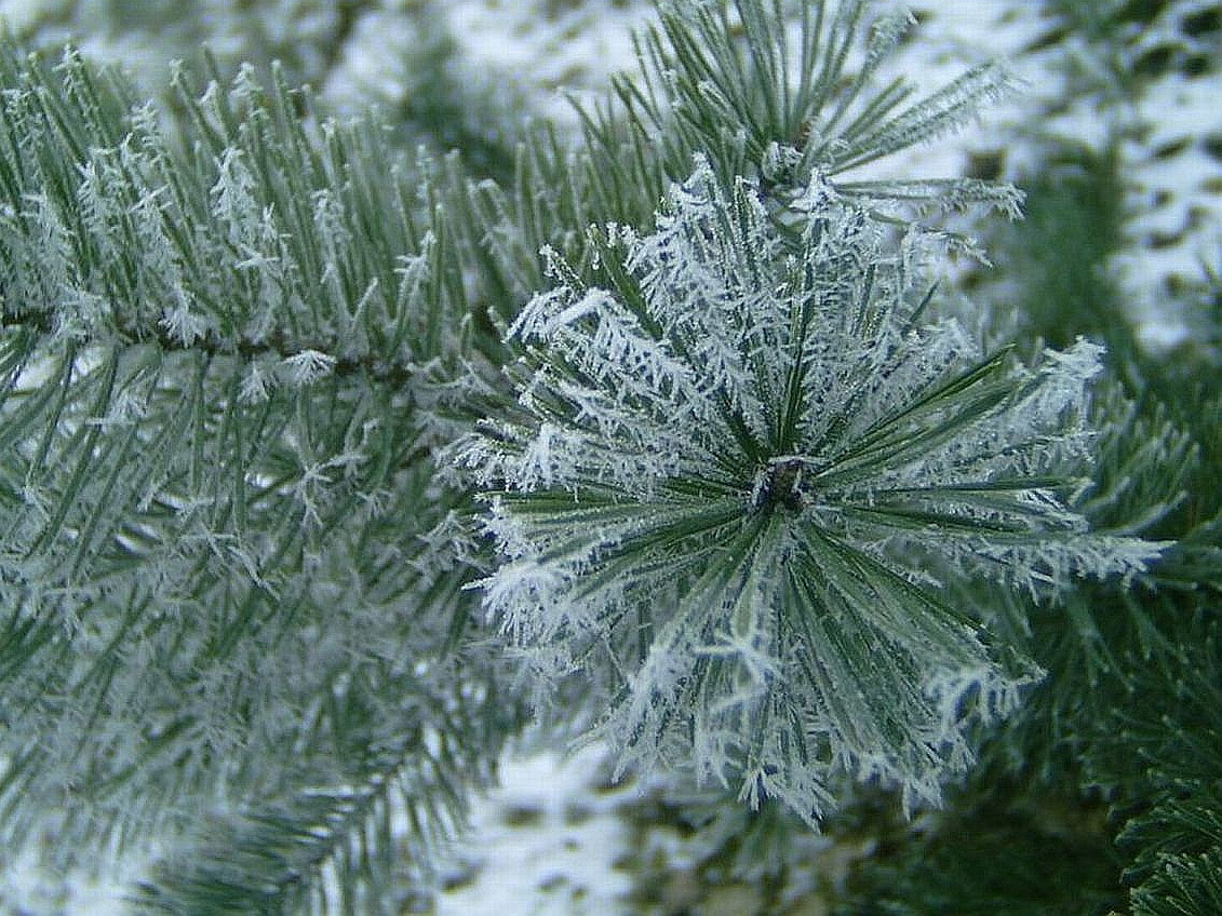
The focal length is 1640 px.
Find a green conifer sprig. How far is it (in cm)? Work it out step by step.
Location: (778, 497)
Edge pixels: (555, 280), (1002, 715)
Span in the image = √((1002 - 555)² + (715 - 280)²) = 624 px
True span ≈ 10.0 cm
Distance from the camera = focal length × true span / span in the image = 1640 × 10.0 / 624 = 26.3 cm
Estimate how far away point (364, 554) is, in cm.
33.3
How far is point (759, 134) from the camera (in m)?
0.31
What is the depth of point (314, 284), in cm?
31.4
